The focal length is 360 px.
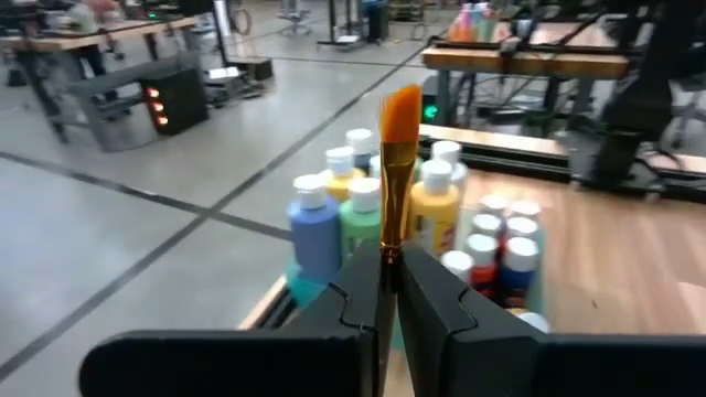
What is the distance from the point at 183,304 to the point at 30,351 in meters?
0.54

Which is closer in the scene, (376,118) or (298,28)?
(376,118)

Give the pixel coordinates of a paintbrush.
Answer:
(398, 121)

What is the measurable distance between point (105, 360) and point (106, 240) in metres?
2.24

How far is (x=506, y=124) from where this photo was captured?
2461 millimetres

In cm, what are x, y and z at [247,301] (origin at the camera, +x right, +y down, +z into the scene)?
(-44.8, 41.7, 148.4)

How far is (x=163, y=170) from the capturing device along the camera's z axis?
2505mm

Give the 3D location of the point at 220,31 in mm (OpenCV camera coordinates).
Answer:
(-1405, -1766, 3683)

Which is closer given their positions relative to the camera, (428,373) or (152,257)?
(428,373)

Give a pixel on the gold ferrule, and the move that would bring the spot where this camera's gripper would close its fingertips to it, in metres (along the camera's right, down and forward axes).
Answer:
(388, 245), offset (-0.001, -0.007, -0.010)

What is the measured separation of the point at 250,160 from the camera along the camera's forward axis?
257.0 centimetres

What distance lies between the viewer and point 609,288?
417 mm

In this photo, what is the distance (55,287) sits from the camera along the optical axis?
160.2cm

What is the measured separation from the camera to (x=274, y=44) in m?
5.53

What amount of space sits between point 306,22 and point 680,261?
21.941 ft

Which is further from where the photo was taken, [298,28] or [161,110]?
[298,28]

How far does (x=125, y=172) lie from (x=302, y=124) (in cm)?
140.3

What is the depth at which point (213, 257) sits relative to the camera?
1727mm

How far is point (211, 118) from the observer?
331.2 cm
